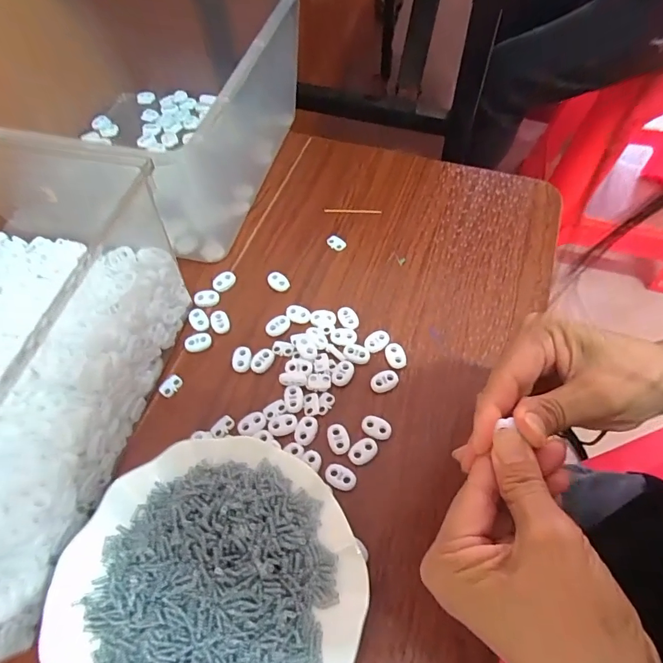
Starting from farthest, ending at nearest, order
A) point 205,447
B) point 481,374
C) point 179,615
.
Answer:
point 481,374
point 205,447
point 179,615

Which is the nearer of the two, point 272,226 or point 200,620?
point 200,620

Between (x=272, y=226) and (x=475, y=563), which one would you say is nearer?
(x=475, y=563)

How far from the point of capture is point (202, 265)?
41.6cm

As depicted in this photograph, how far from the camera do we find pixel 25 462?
0.887 feet

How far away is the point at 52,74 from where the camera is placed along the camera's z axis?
499 mm

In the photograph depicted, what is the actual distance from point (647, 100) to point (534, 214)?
0.504 meters

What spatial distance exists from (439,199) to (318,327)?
205mm

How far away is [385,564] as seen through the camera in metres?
0.281

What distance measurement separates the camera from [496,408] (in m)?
0.227

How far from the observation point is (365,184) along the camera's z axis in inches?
18.15

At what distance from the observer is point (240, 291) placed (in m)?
0.395

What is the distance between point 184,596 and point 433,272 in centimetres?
32.2

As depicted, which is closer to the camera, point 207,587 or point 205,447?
point 207,587

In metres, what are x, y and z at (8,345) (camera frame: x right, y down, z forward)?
(-0.228, 0.010, 0.299)

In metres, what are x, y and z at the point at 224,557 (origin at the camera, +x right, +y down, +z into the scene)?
(-0.068, 0.144, 0.270)

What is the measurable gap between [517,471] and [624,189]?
1.435 meters

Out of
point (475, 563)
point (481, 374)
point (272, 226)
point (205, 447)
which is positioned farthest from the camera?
point (272, 226)

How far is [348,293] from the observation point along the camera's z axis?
394 mm

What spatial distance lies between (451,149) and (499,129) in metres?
0.088

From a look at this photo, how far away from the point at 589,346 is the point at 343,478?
7.11 inches

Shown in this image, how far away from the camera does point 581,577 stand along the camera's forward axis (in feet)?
0.540

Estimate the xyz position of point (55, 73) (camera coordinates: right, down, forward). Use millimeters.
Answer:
(-326, -305, 501)
